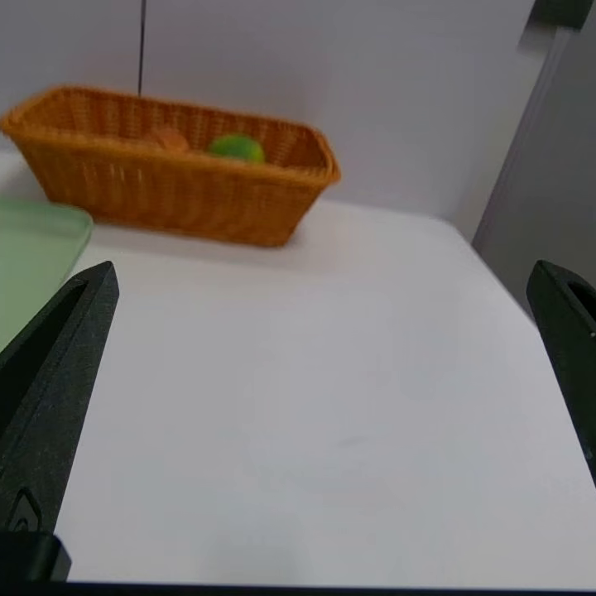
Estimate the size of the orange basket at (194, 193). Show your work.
True size ≈ 25.2 cm
Edges: (13, 141), (320, 191)
Apparent size = √((320 - 13)² + (191 - 141)²) = 311 px
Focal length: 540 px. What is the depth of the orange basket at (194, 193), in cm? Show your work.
Distance = focal length · true size / apparent size = 540 · 25.2 / 311 = 43.8 cm
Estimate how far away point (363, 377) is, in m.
0.366
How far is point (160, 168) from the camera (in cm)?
44.1
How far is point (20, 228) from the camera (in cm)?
44.7
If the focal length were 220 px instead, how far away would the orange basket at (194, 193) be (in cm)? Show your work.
Distance = focal length · true size / apparent size = 220 · 25.2 / 311 = 17.8 cm
